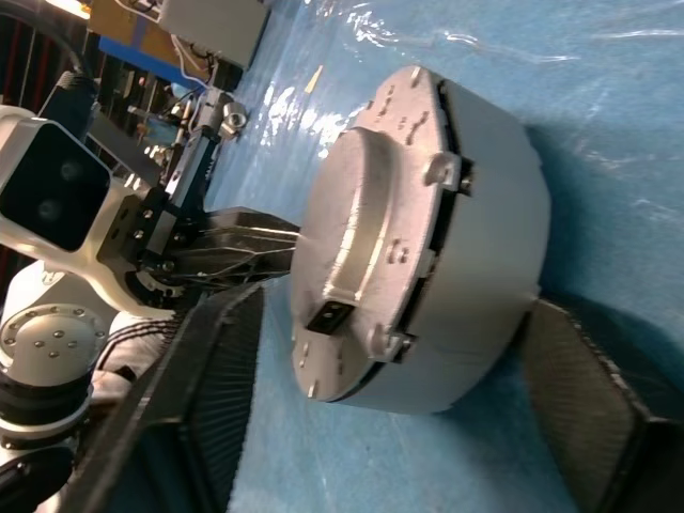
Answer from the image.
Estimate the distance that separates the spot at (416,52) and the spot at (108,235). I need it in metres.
0.160 metres
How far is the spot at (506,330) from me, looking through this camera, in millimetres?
87 millimetres
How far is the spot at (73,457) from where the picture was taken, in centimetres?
32.7 centimetres
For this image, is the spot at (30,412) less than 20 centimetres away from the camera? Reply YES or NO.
NO
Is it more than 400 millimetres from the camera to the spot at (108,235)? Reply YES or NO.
NO
